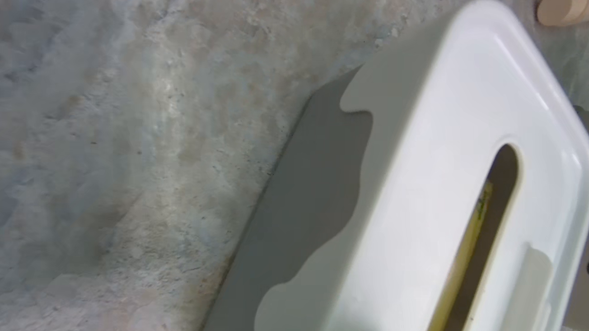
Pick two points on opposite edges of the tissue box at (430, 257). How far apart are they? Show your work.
Physical span ≈ 15.8 cm
Edges: (257, 204), (569, 300)
Span in pixels = √((569 − 257)² + (300 − 204)²) = 326 px
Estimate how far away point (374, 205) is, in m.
0.092
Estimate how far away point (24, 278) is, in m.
0.120
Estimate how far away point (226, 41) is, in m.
0.150
